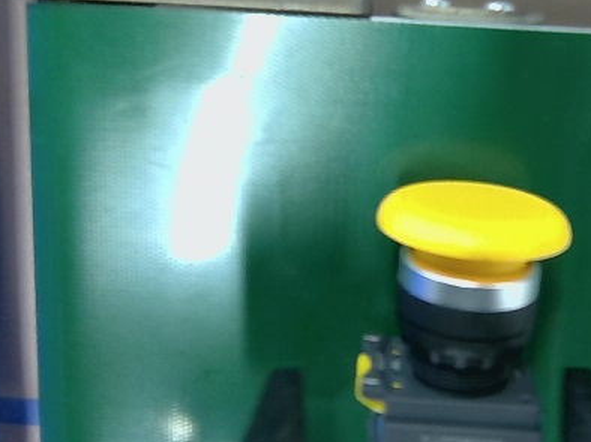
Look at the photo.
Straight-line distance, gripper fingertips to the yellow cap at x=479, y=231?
43 millimeters
